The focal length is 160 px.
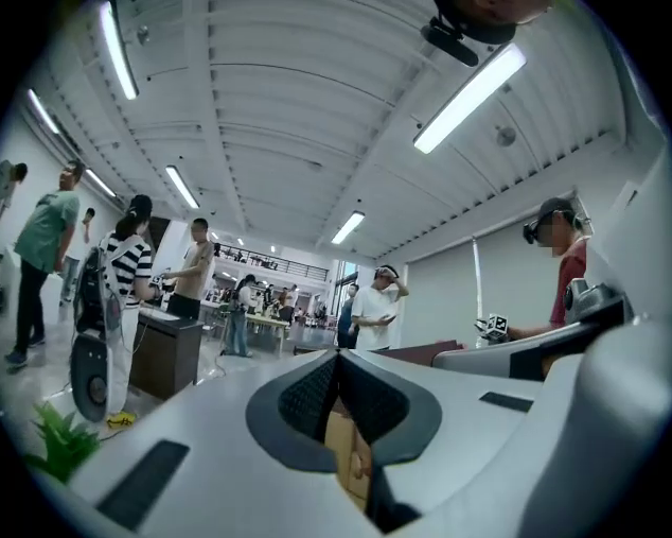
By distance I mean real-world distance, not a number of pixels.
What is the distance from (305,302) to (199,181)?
15.089 feet

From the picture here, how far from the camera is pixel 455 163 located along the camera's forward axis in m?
1.438

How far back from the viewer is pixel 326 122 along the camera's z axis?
1317 mm

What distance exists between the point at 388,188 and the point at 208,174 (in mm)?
2948

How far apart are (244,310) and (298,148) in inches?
106.27

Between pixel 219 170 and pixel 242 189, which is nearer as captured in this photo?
pixel 219 170

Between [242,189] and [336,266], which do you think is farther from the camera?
[336,266]

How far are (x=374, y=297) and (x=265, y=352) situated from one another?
9.447 feet

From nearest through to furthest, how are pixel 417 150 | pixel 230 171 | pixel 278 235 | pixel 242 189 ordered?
pixel 417 150
pixel 230 171
pixel 242 189
pixel 278 235

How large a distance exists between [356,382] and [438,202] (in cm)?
278.0

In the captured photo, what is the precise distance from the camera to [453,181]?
1690 mm

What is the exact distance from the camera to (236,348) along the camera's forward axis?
96.77 inches

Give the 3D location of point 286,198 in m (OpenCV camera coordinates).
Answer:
(-0.870, -1.242, 2.642)

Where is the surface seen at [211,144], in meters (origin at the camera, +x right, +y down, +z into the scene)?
(-1.599, -1.606, 1.439)

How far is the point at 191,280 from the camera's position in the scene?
141.2 centimetres

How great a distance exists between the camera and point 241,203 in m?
2.852

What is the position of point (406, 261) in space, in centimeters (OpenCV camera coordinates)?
(162.7, -17.3, 352.3)

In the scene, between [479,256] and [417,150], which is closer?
[417,150]

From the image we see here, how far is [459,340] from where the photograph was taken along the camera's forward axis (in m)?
2.149

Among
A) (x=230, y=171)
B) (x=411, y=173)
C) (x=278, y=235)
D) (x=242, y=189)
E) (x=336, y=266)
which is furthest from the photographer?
(x=336, y=266)

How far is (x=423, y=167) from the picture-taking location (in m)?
1.620

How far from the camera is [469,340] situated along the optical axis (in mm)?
2007

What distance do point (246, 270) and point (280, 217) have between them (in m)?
2.670
